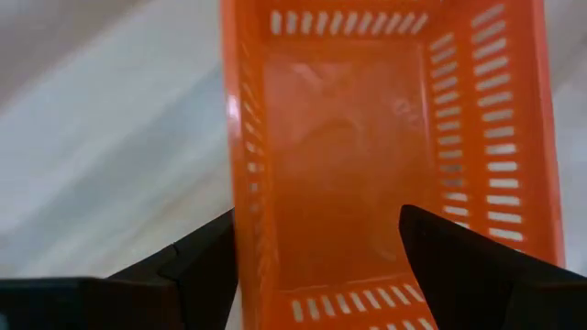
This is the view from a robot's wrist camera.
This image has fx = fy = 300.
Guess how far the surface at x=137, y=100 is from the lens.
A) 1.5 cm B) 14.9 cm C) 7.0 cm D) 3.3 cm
B
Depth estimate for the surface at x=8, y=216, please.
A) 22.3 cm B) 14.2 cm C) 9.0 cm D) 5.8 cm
B
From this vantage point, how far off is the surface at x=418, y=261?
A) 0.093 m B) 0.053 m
A
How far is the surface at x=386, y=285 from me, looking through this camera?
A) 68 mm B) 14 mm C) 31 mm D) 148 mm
D
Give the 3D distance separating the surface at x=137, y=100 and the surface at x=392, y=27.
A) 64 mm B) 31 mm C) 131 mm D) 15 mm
C
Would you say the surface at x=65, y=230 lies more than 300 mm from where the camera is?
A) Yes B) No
B
